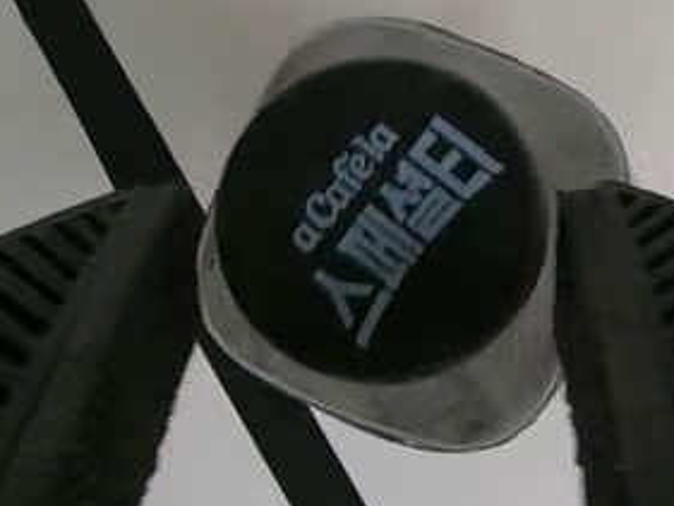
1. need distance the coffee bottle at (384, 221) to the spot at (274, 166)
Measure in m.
Approx. 0.014m.
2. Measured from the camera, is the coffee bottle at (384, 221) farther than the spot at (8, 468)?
Yes.
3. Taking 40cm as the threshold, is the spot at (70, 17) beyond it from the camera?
No.
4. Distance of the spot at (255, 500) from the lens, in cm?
Approx. 28.3cm.
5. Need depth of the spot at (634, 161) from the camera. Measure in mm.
Approx. 266mm.
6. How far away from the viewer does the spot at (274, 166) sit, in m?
Approx. 0.106m.
